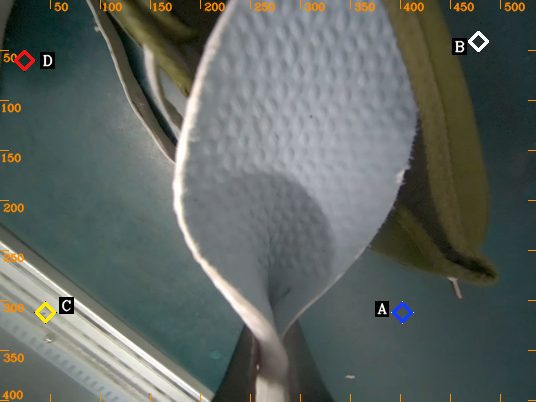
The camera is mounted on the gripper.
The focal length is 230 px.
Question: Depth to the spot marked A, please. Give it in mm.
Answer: 182 mm.

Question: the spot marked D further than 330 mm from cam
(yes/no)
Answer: No.

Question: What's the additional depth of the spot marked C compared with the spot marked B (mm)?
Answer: 138 mm.

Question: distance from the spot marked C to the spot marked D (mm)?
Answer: 248 mm.

